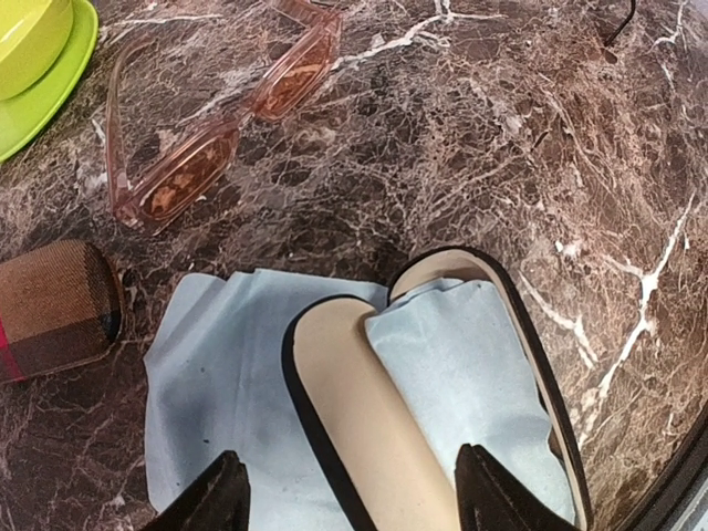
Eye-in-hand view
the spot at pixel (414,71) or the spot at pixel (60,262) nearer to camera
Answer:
spot at pixel (60,262)
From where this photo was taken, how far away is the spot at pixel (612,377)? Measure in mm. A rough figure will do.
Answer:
176
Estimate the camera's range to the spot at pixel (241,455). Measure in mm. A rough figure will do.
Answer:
163
